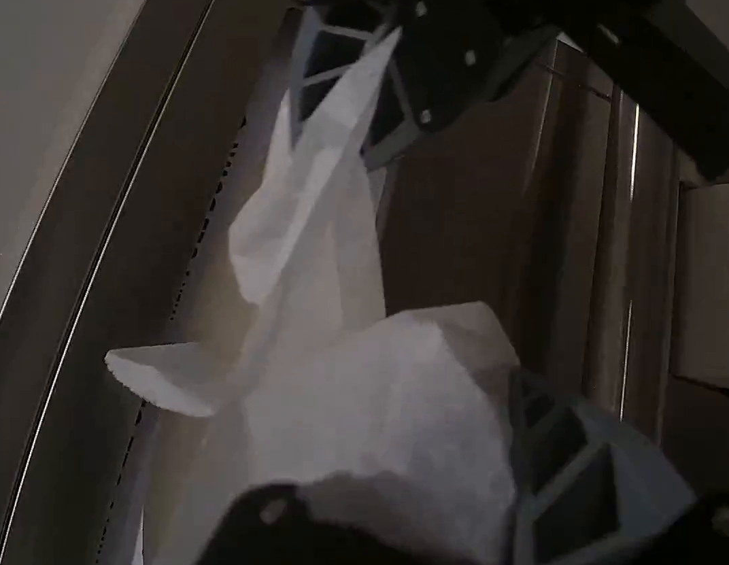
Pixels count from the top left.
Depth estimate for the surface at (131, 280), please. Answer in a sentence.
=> The photo places the surface at (131, 280) at a depth of 10.9 in.
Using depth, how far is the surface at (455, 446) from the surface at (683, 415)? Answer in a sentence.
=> The surface at (455, 446) and the surface at (683, 415) are 11.9 in apart.
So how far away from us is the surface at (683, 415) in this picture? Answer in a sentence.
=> The surface at (683, 415) is at a depth of 13.8 in.
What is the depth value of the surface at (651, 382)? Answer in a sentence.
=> The camera depth at the surface at (651, 382) is 10.6 in.
